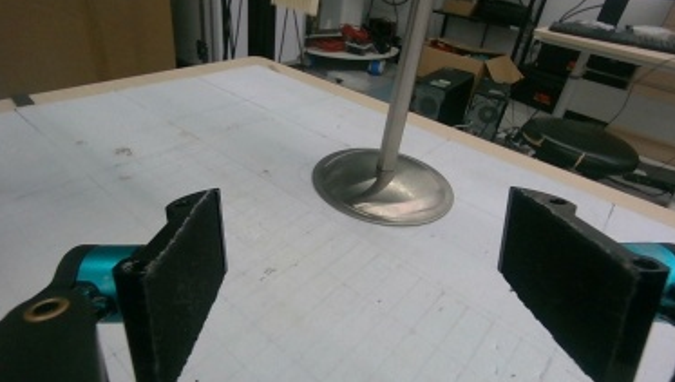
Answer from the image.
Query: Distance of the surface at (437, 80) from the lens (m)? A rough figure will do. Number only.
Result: 1.84
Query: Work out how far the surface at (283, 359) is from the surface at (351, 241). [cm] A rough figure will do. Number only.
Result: 12
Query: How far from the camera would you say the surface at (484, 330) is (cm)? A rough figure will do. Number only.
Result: 27
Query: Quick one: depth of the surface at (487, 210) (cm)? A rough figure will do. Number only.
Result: 40
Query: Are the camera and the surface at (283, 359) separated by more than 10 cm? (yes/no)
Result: Yes
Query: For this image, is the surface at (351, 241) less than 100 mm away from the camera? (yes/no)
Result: No
